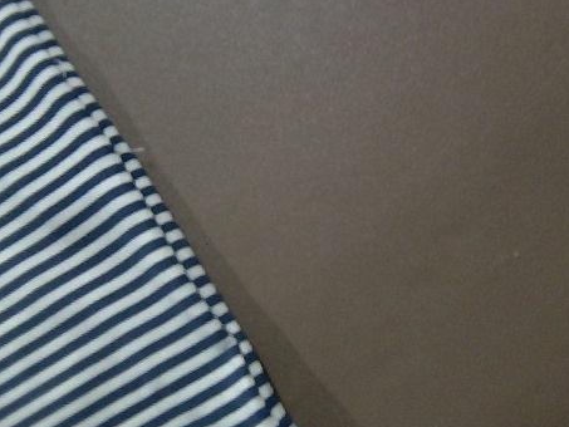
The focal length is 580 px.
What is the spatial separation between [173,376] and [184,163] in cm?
6.1

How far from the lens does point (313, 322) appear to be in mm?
164

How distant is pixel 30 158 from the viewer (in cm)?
17.7

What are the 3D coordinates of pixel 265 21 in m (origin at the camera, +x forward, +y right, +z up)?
(0.174, -0.006, 0.057)

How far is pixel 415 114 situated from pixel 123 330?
104 millimetres

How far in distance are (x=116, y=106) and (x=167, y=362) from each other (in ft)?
0.256

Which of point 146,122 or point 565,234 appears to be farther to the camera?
point 146,122

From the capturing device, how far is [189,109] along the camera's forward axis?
0.175 m

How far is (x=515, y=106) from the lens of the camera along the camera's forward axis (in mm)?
161

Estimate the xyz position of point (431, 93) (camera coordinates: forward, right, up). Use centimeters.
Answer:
(16.5, 4.2, 3.4)

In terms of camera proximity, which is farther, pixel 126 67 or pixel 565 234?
pixel 126 67

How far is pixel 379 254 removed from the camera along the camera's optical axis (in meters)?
0.163

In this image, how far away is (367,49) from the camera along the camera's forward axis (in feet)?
0.553

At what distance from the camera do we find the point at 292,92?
17.1 centimetres

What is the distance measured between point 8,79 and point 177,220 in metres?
0.069

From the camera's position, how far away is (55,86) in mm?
176

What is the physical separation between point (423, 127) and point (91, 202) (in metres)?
0.099

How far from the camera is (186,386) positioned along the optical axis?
0.165m

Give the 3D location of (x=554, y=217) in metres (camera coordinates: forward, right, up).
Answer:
(0.157, 0.074, -0.001)

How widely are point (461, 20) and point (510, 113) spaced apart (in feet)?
0.100
